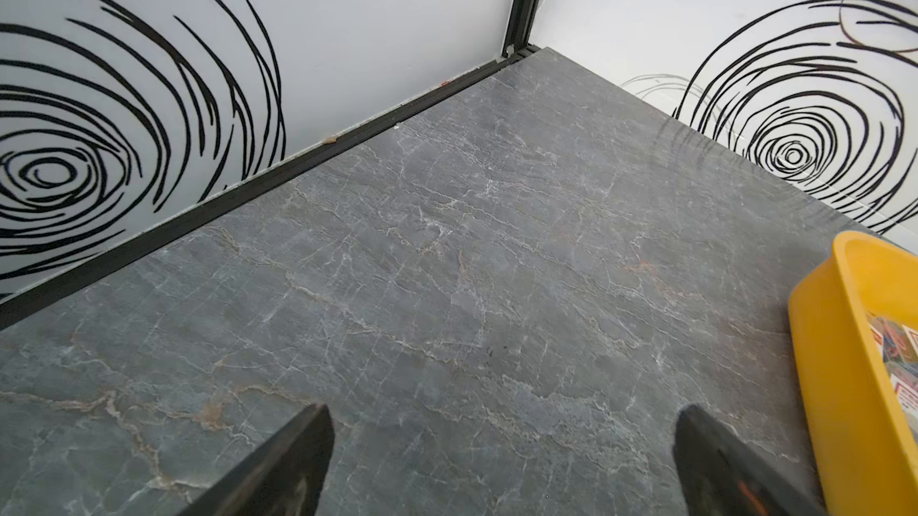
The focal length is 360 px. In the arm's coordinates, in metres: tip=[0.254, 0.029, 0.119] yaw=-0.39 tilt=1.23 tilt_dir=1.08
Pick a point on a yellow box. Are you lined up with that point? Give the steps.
Yellow box: at (879, 493)
Where the gripper would land, going straight down: (440, 488)
Gap right in the image ≈ 0.218 m
Gap up in the image ≈ -0.002 m
Image right, in the arm's axes = (cos(yaw), sin(yaw)) = (cos(-0.39), sin(-0.39)) = (0.925, -0.380)
Image up, in the arm's axes = (-sin(yaw), cos(yaw)) = (0.380, 0.925)
Move = gap right × image right + gap up × image up = 0.218 × (0.925, -0.380) + (-0.002) × (0.380, 0.925) = (0.201, -0.085) m
New position = tip + move = (0.254, 0.029) + (0.201, -0.085) = (0.455, -0.056) m
Distance to move = √(0.201² + (-0.085)²) = 0.218 m
Lined up (within 0.02 m)? 0.218 ≥ 0.02, so no
